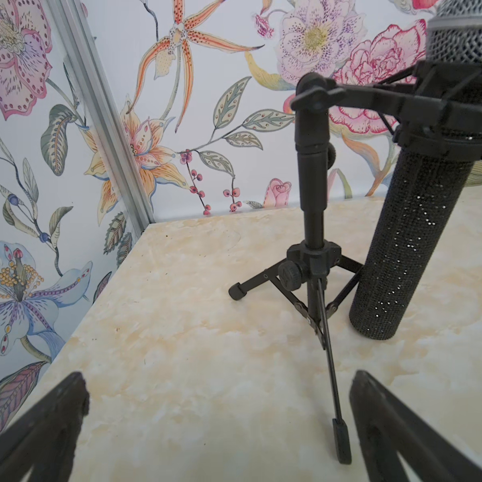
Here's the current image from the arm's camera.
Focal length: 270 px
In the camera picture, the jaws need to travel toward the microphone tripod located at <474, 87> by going up.
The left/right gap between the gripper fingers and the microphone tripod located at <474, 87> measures 123 mm to the right.
